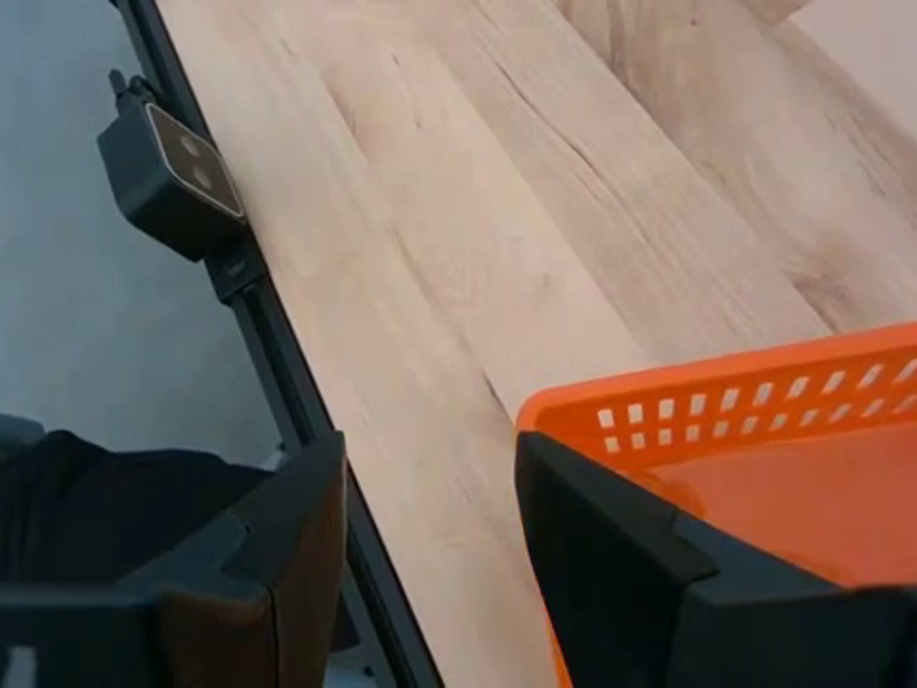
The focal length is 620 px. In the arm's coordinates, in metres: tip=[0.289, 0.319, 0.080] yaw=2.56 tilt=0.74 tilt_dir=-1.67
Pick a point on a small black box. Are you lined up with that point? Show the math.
Small black box: at (172, 182)
Going straight down, the gripper lands at: (538, 486)
Offset right in the image: about -0.112 m
Offset up in the image: about 0.106 m
Image right, in the arm's axes = (cos(yaw), sin(yaw)) = (cos(2.56), sin(2.56)) = (-0.836, 0.549)
Image up, in the arm's axes = (-sin(yaw), cos(yaw)) = (-0.549, -0.836)
Move = offset right * image right + offset up * image up = -0.112 * (-0.836, 0.549) + 0.106 * (-0.549, -0.836) = (0.035, -0.150) m
Target = tip + move = (0.289, 0.319) + (0.035, -0.150) = (0.324, 0.169) m
Distance to move = sqrt(0.035^2 + (-0.150)^2) = 0.154 m
Lined up (within 0.02 m)? 0.154 >= 0.02, so no
